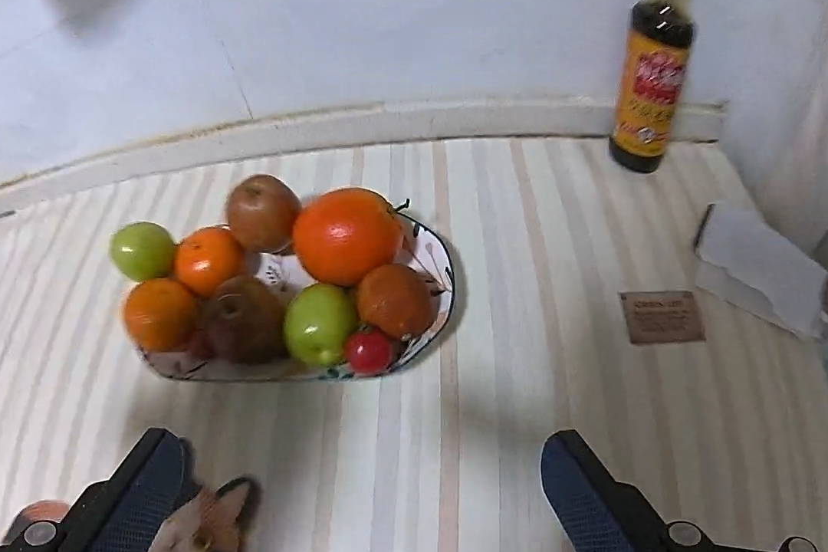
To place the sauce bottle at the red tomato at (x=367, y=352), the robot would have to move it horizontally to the left in the image.
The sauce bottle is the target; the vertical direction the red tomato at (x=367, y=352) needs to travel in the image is up.
